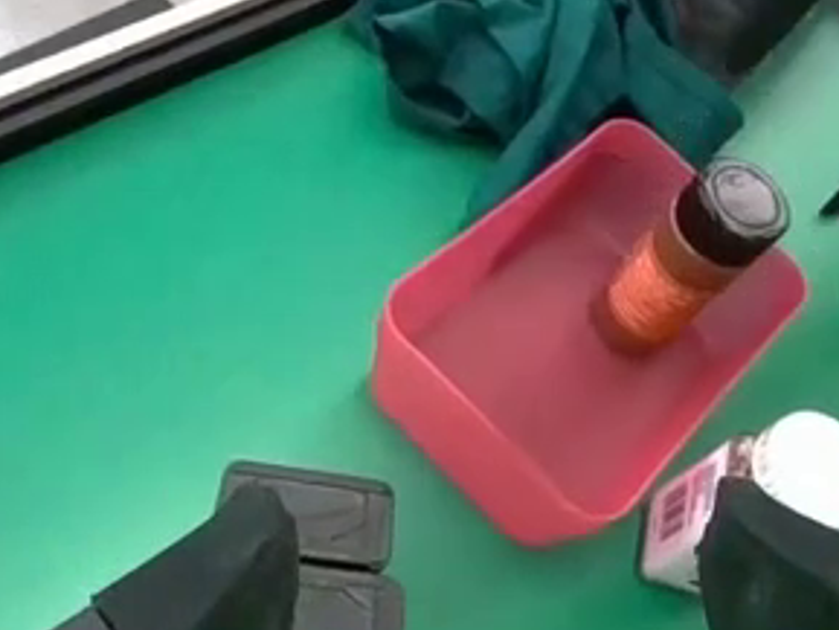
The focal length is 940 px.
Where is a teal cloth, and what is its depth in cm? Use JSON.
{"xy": [521, 27], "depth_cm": 47.2}
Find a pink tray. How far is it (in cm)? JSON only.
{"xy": [547, 419], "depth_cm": 44.7}
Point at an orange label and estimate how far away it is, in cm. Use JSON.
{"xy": [654, 303], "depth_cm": 43.8}
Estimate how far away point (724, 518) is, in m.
0.098
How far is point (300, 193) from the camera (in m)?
0.469
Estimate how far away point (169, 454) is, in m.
0.391
